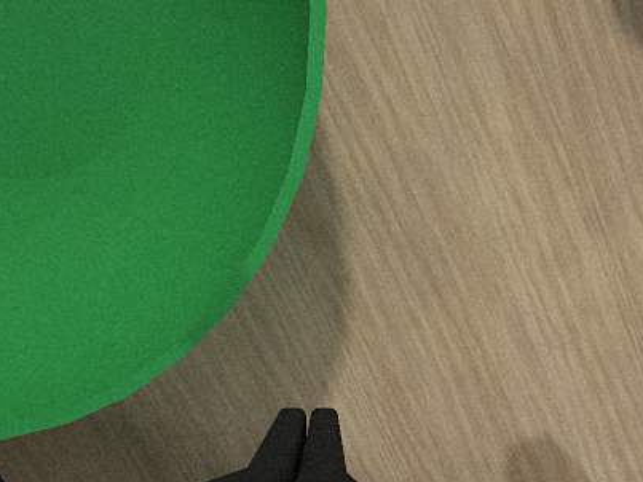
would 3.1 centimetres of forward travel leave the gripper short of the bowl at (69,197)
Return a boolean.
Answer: true
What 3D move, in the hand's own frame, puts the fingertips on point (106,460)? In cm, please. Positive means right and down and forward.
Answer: (-6.8, 4.5, 6.5)
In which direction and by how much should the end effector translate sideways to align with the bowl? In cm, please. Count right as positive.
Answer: -6.8
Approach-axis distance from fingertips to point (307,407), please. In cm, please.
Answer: 6.3
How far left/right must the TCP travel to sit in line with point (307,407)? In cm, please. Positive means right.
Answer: -0.7
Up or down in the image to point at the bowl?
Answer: up
